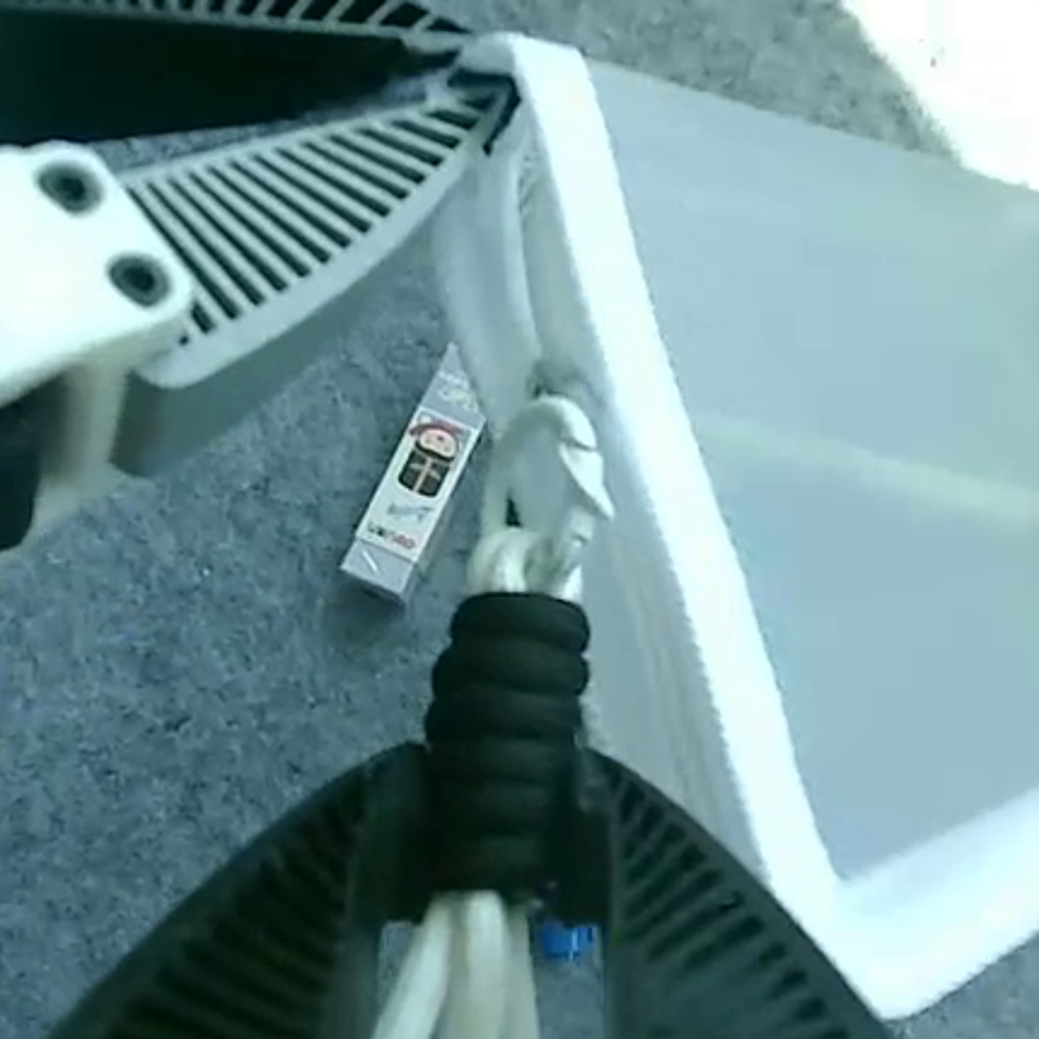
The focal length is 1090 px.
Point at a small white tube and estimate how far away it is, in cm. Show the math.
Pixel: (416, 501)
Edges: (392, 458), (455, 488)
Apparent span = sqrt((455 - 392)^2 + (488 - 458)^2) = 70 px
Physical span: about 1.6 cm
Depth = focal length * physical span / apparent span = 1090 * 1.6 / 70 = 24.9 cm
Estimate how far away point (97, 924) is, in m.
0.245
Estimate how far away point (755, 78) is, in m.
0.288
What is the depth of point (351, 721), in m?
0.255
